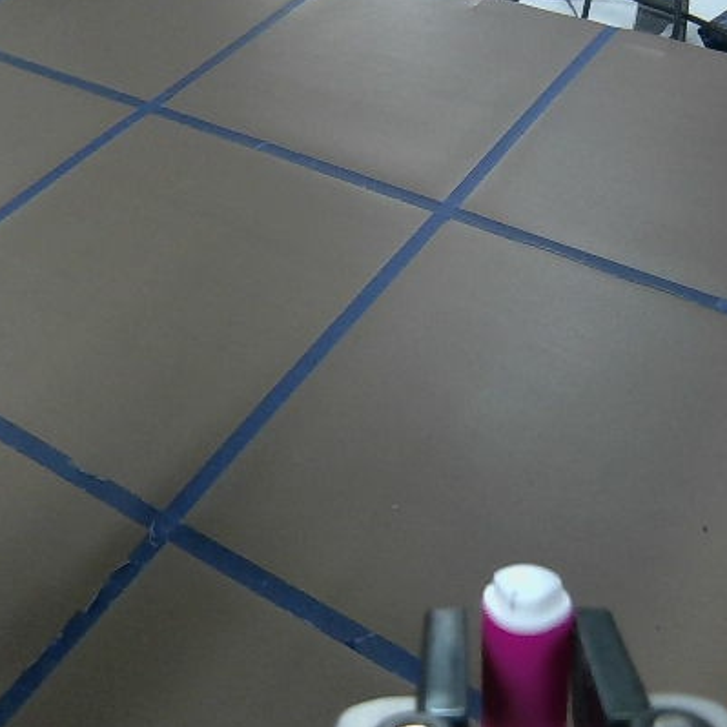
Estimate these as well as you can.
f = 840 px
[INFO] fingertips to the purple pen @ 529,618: 1.0 inches
